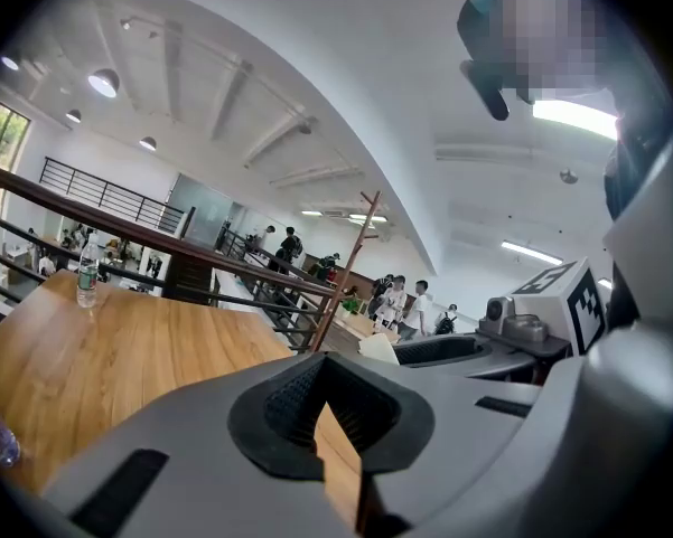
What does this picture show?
It shows a tilted wide-angle view from a gripper beside a wooden table with a clear bottle on it, in a bright, white-walled indoor space with dark railings and several people in the background.

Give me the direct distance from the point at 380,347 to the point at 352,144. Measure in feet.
4.7

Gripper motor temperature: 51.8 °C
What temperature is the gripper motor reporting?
The gripper motor is reporting 51.8 °C.

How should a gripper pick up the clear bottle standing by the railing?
Grip it gently around the middle and keep it upright, since thin plastic can crumple if squeezed too hard.

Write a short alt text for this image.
A gripper's view of a wooden table by a railing in a large white room with people in the background.

